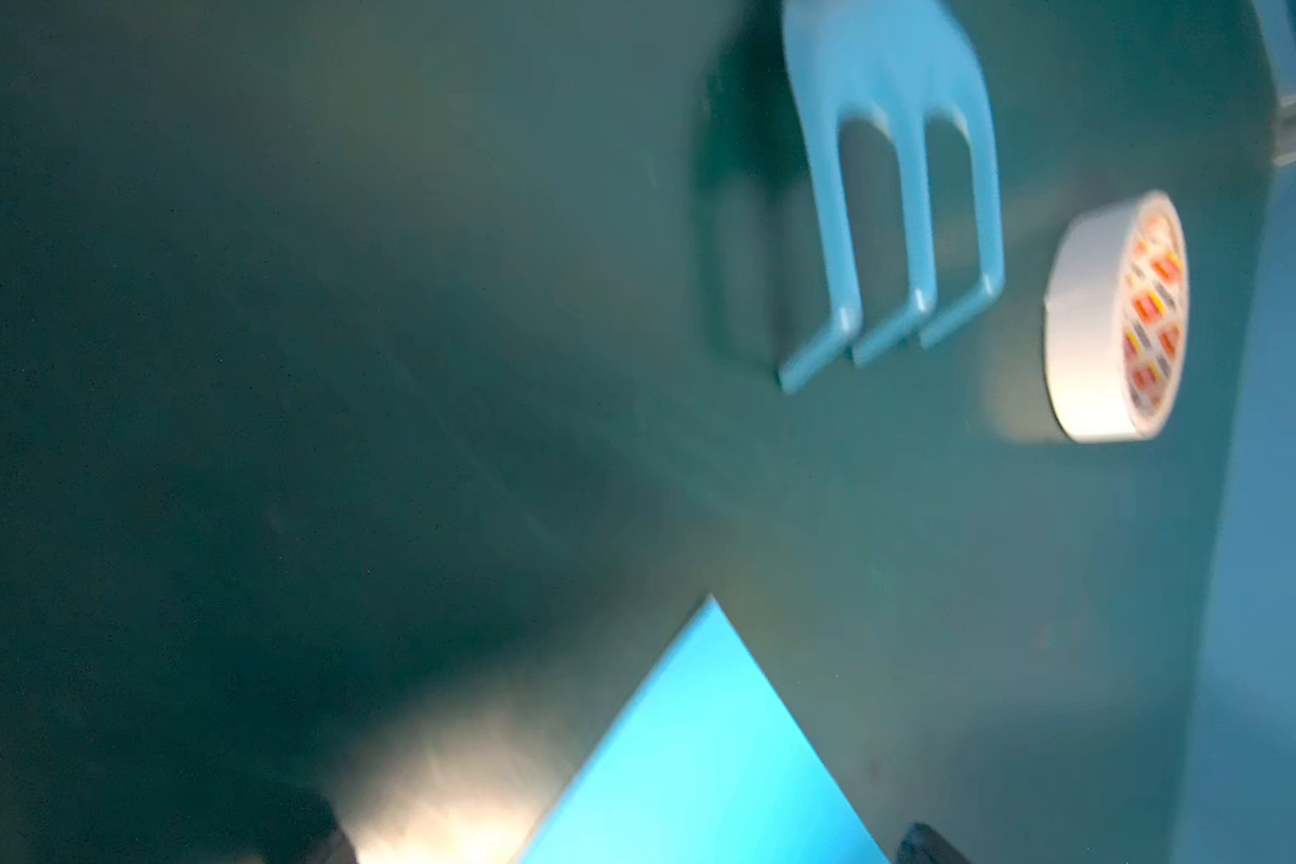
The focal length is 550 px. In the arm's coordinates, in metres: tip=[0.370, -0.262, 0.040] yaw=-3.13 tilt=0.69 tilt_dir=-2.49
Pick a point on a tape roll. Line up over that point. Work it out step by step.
Tape roll: pixel (1120, 272)
Going straight down, the gripper lands at: (544, 753)
Error right in the picture ≈ 0.224 m
Error up in the picture ≈ 0.124 m
Picture right, in the arm's axes = (cos(yaw), sin(yaw)) = (cos(-3.13), sin(-3.13)) = (-1.000, -0.012)
Picture up, in the arm's axes = (-sin(yaw), cos(yaw)) = (0.012, -1.000)
Move = error right * picture right + error up * picture up = 0.224 * (-1.000, -0.012) + 0.124 * (0.012, -1.000) = (-0.223, -0.127) m
Goal = tip + move = (0.370, -0.262) + (-0.223, -0.127) = (0.147, -0.389) m
Length of the move = sqrt((-0.223)^2 + (-0.127)^2) = 0.257 m
Lined up already (within 0.02 m)? 0.257 >= 0.02, so no
